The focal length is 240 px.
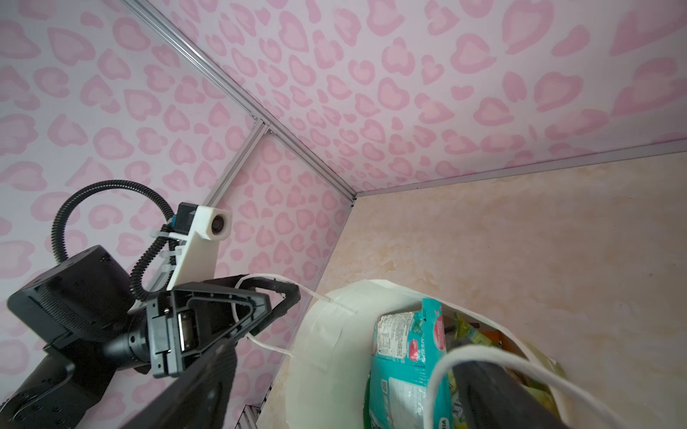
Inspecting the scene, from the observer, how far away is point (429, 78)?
43.6 cm

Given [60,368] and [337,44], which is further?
[337,44]

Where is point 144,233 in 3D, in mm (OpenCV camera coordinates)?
(-494, 43, 601)

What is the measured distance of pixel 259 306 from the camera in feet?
0.640

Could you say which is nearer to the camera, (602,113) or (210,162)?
(602,113)

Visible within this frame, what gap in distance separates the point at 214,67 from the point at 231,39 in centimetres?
12.8

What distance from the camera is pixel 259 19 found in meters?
0.497

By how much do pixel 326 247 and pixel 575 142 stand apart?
707 millimetres

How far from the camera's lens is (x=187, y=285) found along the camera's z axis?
7.95 inches

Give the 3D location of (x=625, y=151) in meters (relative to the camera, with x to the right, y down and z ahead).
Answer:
(0.438, -0.092, 0.369)

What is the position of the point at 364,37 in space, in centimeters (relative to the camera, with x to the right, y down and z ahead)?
(4.1, -30.1, 43.1)

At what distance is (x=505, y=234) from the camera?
1.410 feet

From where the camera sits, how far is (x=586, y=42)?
0.999 ft

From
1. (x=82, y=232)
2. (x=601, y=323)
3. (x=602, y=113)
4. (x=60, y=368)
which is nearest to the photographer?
(x=60, y=368)

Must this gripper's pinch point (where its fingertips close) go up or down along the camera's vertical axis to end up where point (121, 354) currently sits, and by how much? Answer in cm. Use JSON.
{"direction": "down", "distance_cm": 7.3}

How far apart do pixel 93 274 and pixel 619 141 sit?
699 millimetres

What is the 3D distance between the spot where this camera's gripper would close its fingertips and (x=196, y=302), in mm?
160

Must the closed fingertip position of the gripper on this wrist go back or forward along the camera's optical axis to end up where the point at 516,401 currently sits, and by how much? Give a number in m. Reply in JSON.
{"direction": "back", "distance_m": 0.033}

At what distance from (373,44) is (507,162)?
353 mm

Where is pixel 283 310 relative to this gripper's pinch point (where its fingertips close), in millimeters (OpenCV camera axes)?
(-60, 45, 161)

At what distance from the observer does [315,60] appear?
52.1 centimetres

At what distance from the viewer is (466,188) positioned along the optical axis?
545 mm

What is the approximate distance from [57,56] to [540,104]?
961 millimetres

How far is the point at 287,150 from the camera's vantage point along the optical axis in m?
0.816

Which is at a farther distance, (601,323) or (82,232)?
(82,232)

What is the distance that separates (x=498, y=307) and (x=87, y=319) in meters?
0.506

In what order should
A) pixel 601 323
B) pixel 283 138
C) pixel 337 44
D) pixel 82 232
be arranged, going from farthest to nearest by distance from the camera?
pixel 283 138
pixel 82 232
pixel 337 44
pixel 601 323
